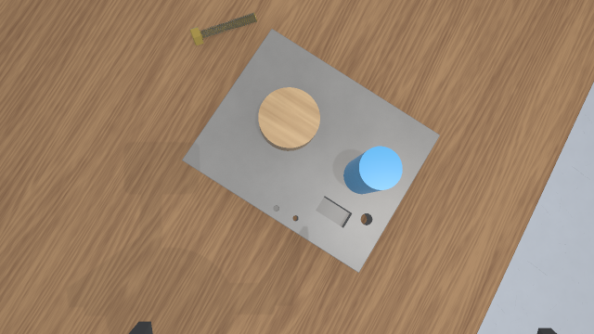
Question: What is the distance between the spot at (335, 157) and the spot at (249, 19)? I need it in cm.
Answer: 16.0 cm.

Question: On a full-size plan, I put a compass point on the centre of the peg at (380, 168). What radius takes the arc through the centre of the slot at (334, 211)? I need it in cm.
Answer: 4.2 cm.

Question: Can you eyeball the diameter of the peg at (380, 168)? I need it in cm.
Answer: 3.4 cm.

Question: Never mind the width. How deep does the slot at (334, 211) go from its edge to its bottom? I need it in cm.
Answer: 1.3 cm.

